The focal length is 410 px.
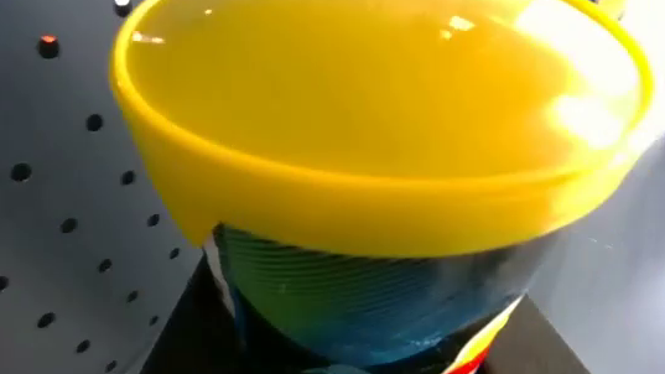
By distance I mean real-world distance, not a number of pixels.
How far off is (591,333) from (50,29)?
26.7cm

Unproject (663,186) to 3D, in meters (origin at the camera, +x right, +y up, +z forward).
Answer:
(0.223, 0.000, 0.287)

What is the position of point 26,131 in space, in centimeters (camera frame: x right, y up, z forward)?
(-8.1, 1.5, 10.3)

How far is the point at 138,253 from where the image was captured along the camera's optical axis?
15.7 centimetres

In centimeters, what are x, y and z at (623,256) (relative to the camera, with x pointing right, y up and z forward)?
(17.4, -4.2, 25.0)

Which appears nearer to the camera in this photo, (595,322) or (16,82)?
(16,82)

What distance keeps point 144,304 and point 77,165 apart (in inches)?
3.10

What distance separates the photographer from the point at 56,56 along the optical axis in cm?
10.3

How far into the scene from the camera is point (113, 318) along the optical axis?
0.520ft

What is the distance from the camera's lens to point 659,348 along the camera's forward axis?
211mm

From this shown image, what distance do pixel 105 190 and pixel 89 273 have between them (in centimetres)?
3.3

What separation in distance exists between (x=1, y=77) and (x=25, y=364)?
0.098m

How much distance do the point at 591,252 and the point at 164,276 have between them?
0.245 meters

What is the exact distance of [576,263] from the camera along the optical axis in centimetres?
24.9

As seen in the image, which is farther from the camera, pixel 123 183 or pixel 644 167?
pixel 644 167

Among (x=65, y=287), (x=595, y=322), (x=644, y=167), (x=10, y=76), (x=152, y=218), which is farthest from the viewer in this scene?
(x=644, y=167)

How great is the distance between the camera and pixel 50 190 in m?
0.114

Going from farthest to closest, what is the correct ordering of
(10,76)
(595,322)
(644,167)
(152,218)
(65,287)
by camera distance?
(644,167) → (595,322) → (152,218) → (65,287) → (10,76)

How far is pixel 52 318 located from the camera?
0.440ft

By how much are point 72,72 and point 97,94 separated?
0.010 m

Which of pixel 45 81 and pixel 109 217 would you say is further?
pixel 109 217

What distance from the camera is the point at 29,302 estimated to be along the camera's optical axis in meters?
0.122

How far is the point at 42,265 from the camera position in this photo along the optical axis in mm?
122
